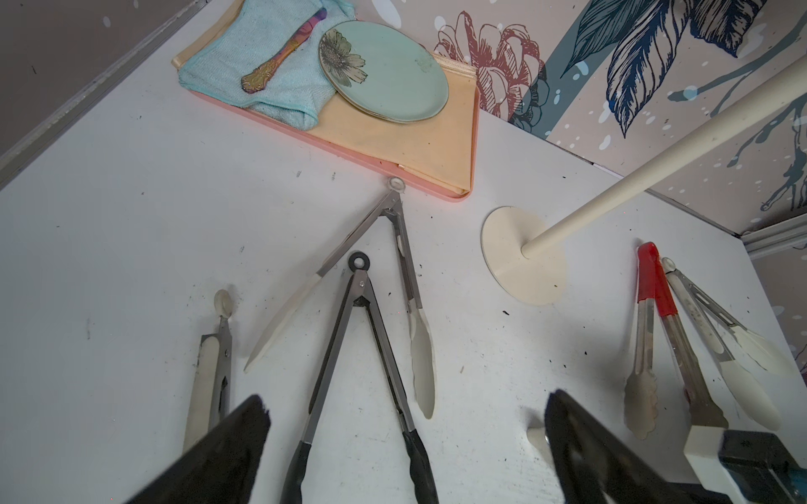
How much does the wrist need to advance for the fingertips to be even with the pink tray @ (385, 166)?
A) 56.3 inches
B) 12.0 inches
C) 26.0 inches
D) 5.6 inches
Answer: B) 12.0 inches
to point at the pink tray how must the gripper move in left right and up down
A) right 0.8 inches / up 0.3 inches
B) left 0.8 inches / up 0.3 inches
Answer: B) left 0.8 inches / up 0.3 inches
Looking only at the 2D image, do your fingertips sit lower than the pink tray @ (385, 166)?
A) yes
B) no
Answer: A) yes
